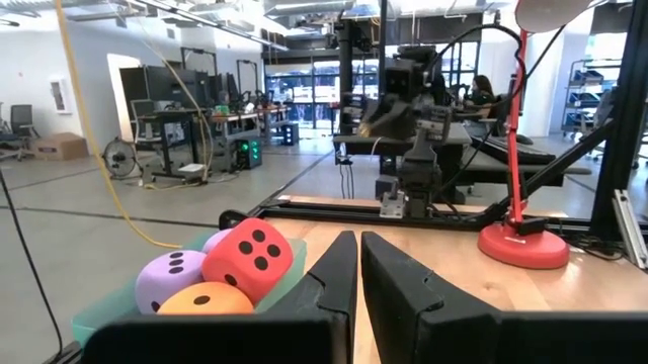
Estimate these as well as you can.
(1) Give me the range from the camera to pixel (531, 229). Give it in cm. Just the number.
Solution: 60
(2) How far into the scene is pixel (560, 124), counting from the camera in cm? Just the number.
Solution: 508
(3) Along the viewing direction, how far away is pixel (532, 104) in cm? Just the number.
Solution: 494
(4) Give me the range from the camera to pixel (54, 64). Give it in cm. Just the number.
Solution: 524
